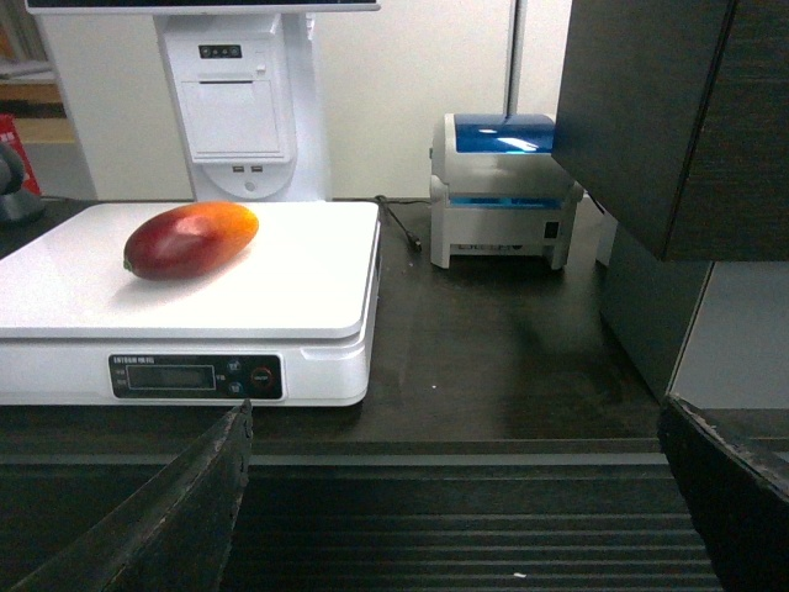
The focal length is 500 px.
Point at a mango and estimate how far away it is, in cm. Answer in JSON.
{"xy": [188, 241], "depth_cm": 40.2}
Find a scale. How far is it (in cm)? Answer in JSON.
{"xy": [300, 348], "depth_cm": 37.2}
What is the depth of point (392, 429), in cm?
40.2
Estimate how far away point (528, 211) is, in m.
0.602
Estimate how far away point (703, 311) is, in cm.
34.9
